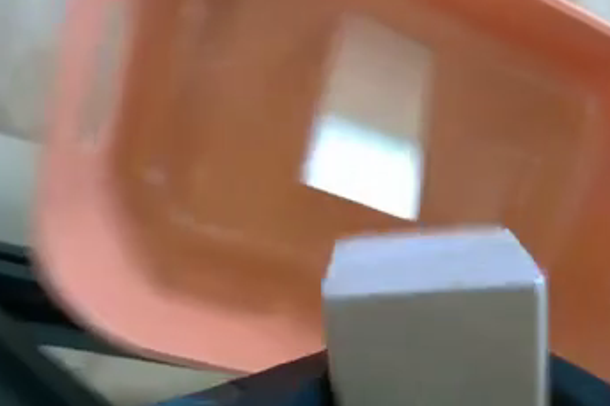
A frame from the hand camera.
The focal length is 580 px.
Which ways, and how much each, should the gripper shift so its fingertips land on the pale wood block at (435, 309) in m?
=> left: 0.003, up: 0.025, back: 0.026
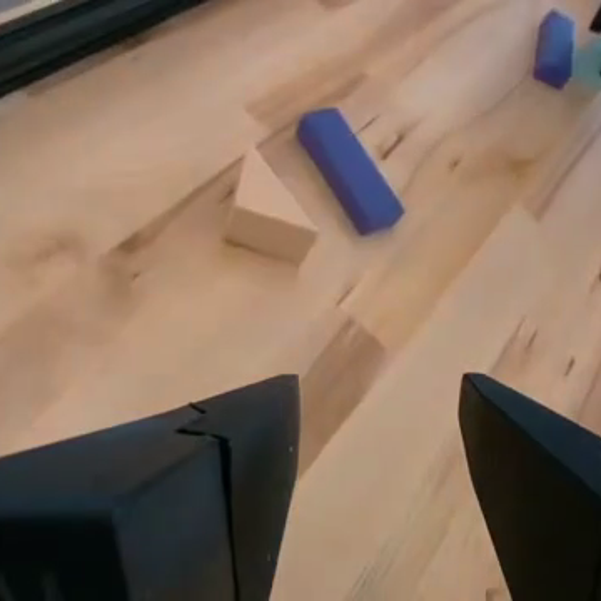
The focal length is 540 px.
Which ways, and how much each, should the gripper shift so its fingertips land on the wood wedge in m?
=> left: 0.038, up: 0.010, forward: 0.152
